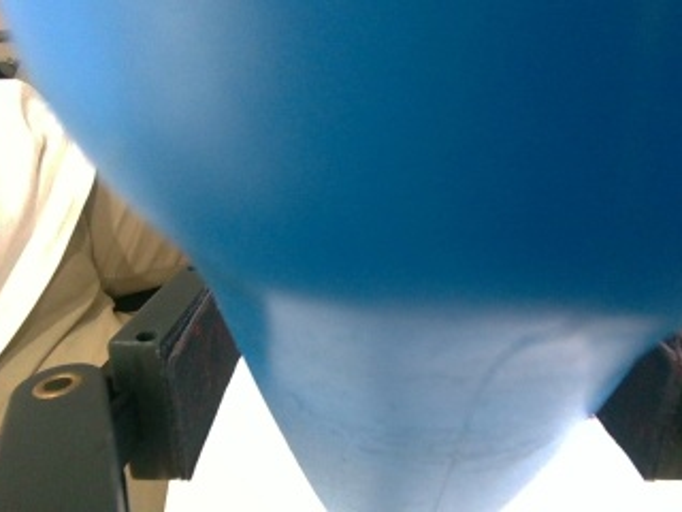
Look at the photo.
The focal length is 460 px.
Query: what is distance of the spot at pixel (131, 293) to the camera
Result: The depth of the spot at pixel (131, 293) is 41.2 centimetres.
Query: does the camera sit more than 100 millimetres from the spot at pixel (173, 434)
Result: no
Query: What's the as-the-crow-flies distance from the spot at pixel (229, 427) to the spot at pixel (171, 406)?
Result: The spot at pixel (171, 406) lies at a distance from the spot at pixel (229, 427) of about 9.8 centimetres.
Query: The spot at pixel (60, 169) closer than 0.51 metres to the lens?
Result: yes
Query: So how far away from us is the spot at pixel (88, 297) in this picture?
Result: The spot at pixel (88, 297) lies at roughly 34.1 centimetres from the camera.
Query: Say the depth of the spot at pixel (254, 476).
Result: The spot at pixel (254, 476) sits 15.2 centimetres from the camera.
